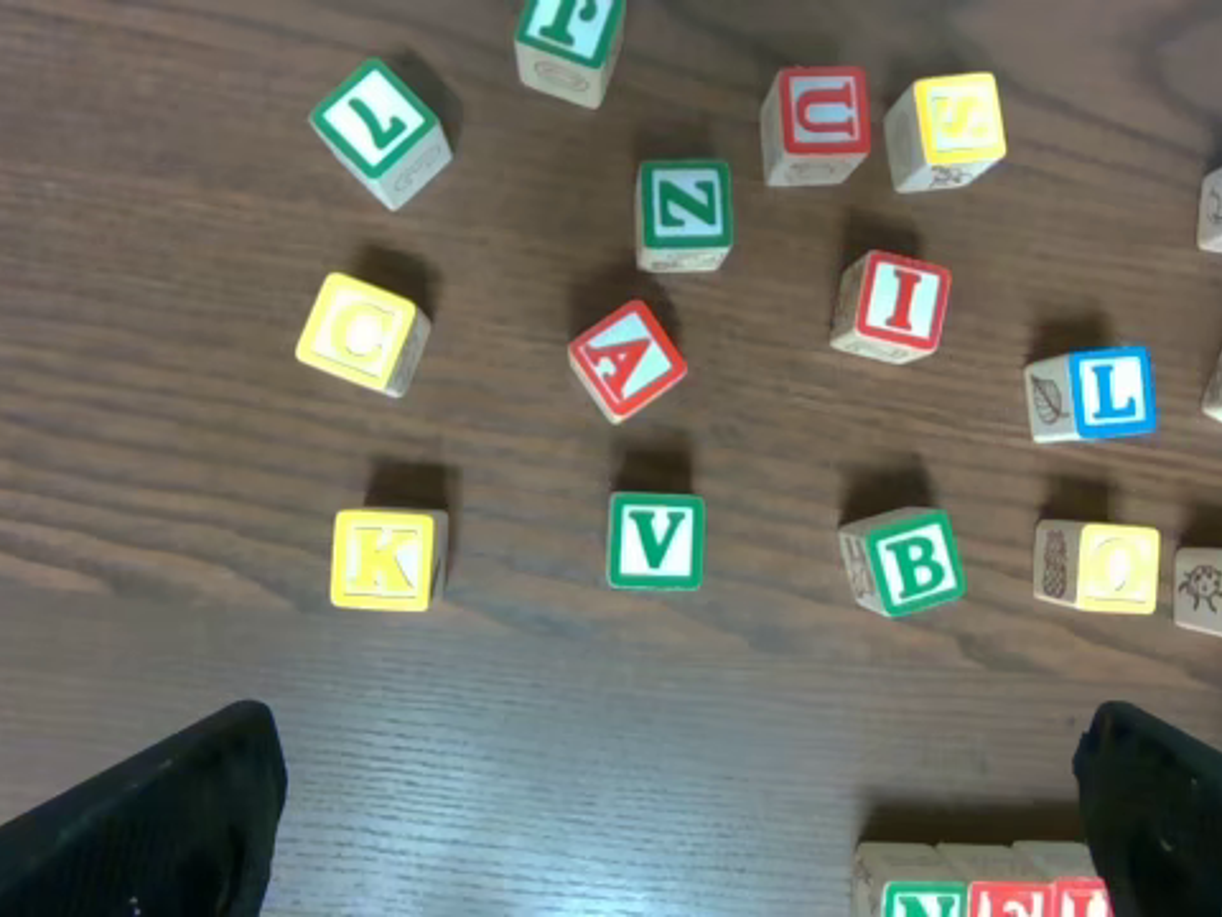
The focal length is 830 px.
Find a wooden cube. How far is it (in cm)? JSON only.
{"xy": [365, 340], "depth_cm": 25.8}
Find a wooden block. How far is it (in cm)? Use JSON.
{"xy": [630, 365], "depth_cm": 26.7}
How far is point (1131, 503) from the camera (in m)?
0.317
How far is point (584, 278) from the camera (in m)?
0.296
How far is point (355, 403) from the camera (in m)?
0.286
